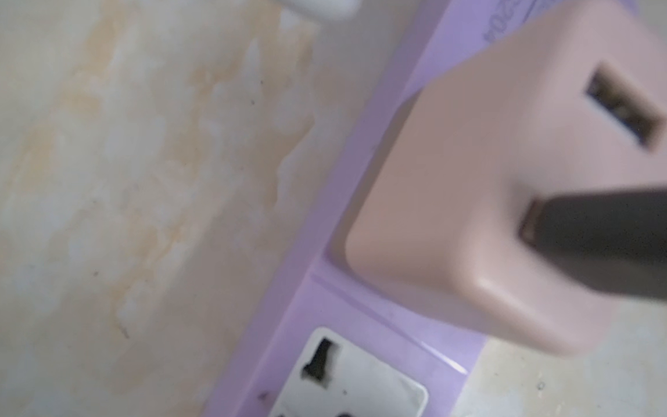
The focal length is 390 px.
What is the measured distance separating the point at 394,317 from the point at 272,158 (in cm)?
5.2

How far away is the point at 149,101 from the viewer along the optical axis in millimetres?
99

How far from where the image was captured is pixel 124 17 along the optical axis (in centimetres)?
9.8

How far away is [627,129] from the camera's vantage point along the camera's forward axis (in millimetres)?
74

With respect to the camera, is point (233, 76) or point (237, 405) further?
point (233, 76)

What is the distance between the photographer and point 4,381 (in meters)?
0.085

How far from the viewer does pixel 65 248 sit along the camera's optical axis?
91 millimetres

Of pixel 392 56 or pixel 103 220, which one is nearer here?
pixel 103 220

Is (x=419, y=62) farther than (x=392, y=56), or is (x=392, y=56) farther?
(x=392, y=56)

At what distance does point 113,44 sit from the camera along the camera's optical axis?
0.097 metres

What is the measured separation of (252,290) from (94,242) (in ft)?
0.146

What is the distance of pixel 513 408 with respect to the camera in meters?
0.136

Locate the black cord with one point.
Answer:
(665, 244)

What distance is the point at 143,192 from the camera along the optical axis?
0.098 meters

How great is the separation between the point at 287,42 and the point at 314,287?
0.067m

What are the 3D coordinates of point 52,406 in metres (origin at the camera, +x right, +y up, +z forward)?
(-0.074, -0.049, 0.088)

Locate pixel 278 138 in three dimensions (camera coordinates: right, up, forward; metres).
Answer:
(-0.016, 0.018, 0.111)

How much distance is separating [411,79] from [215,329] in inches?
3.08
